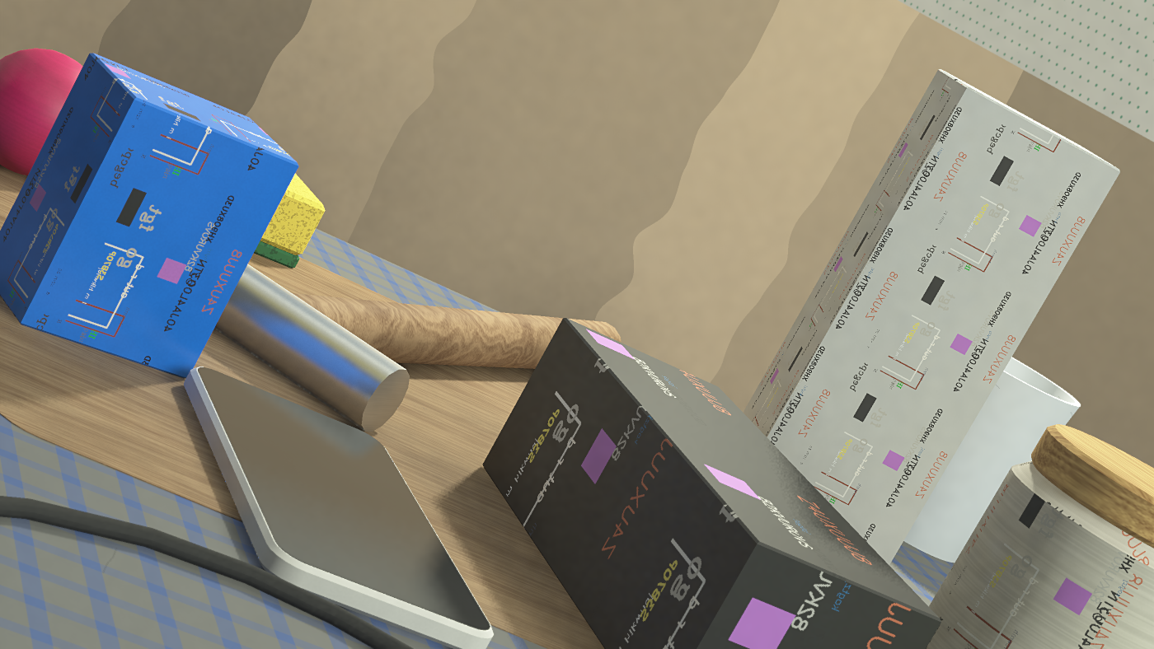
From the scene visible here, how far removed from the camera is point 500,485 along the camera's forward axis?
0.922 metres

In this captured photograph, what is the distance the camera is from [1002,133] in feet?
3.247

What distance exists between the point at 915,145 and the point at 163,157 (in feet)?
1.144

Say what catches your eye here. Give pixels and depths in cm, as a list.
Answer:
- phone [333, 512]: 76.5 cm

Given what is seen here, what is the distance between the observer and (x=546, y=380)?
0.924 meters

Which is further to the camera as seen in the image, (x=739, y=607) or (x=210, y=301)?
(x=210, y=301)

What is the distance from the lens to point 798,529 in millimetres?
795

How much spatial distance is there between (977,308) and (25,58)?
392 mm

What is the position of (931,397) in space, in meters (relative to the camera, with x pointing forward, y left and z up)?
(1.011, -0.144, -0.030)

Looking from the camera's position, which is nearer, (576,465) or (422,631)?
(422,631)

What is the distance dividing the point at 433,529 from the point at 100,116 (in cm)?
17.5

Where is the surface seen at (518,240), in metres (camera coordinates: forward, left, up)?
(1.490, 0.035, 0.051)

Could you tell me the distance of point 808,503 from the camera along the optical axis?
84.1 cm

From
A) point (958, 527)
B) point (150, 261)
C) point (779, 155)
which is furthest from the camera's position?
point (779, 155)

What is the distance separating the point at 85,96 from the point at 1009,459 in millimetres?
562

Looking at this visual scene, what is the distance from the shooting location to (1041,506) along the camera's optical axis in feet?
2.710

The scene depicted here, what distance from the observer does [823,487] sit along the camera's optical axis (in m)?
1.018

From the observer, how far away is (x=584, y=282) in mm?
1512
